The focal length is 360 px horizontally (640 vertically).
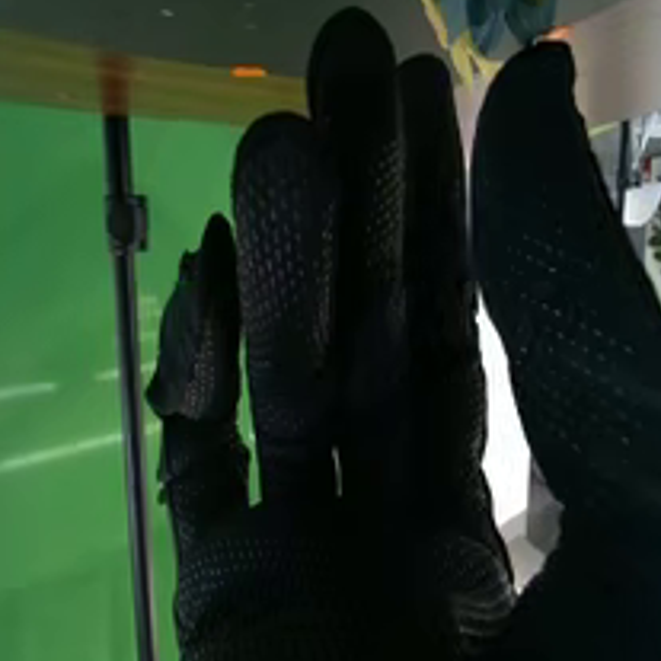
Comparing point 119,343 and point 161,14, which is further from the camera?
point 119,343

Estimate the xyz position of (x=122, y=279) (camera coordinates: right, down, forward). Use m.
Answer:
(-0.197, -0.027, 0.343)

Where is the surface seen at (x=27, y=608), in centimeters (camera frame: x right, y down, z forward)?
(-87.5, 45.1, 104.6)

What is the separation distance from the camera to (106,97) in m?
0.29

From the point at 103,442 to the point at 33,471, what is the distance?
0.17 m

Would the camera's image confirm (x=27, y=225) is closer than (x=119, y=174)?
No

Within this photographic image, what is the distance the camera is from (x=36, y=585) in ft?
3.46

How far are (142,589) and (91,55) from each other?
30.0 cm

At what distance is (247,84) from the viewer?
27.1 centimetres

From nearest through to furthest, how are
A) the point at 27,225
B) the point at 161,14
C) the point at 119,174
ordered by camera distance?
the point at 161,14
the point at 119,174
the point at 27,225

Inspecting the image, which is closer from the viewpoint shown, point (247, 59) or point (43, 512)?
point (247, 59)

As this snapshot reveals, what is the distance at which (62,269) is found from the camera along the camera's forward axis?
40.71 inches

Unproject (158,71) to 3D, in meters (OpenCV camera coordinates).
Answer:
(-0.115, -0.097, 0.241)

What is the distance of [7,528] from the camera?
39.83 inches

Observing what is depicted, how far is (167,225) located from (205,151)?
0.18 m

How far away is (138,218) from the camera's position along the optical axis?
34.3 centimetres

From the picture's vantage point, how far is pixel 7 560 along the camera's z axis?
3.333 ft

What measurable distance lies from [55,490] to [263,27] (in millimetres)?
1214

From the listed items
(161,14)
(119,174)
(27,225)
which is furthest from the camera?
(27,225)

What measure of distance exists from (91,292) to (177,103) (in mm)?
965

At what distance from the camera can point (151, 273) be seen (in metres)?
1.14

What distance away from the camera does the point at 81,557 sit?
43.66 inches

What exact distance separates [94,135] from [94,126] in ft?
0.05
